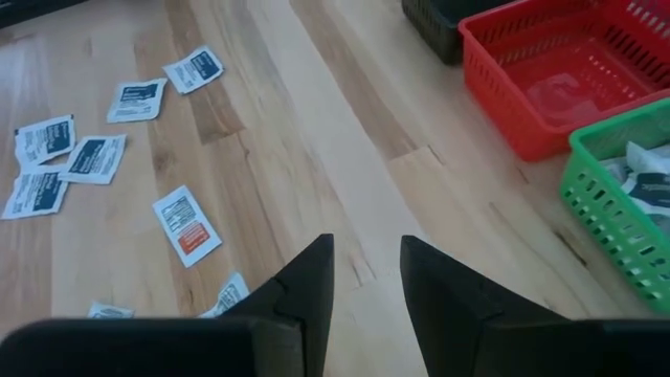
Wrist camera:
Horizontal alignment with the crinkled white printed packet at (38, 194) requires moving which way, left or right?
Left for the crinkled white printed packet at (38, 194).
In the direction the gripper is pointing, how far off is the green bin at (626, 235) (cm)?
The green bin at (626, 235) is 6.8 centimetres ahead.
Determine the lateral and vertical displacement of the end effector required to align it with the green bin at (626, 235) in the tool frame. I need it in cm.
Shift 14.9 centimetres right and 3.2 centimetres down.
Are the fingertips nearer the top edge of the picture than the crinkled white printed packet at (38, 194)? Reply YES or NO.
NO.
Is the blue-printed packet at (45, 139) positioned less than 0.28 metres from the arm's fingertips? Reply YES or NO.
NO
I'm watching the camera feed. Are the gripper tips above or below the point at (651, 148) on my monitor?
The gripper tips appear below the point at (651, 148) in the picture.
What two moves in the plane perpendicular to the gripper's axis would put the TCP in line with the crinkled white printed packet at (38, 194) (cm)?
Go 26.4 centimetres left and 4.9 centimetres down.
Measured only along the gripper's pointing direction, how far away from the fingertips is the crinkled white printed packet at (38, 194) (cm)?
17.0 centimetres ahead.
